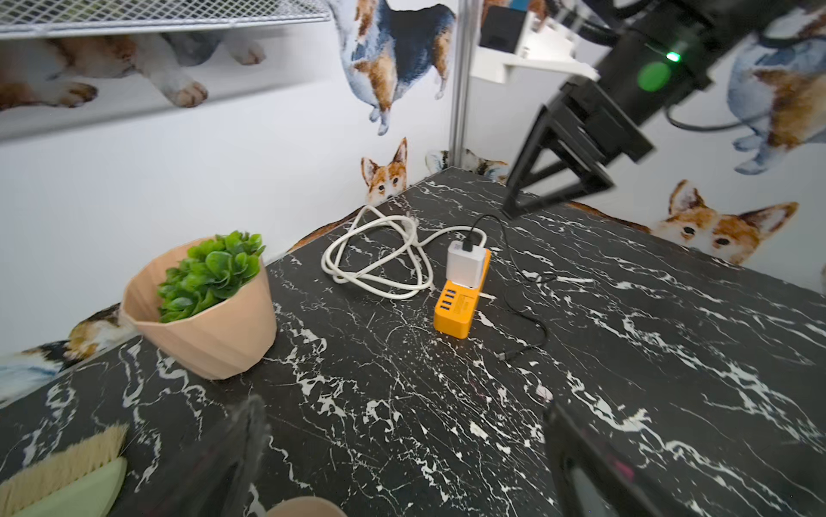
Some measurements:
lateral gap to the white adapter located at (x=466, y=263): right by 8.6 cm
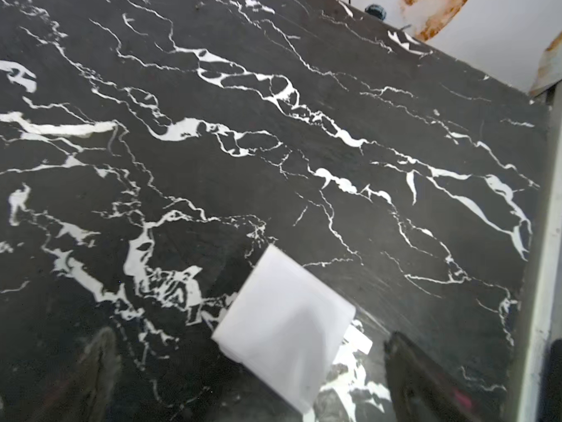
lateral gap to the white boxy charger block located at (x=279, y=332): right by 1.3 cm
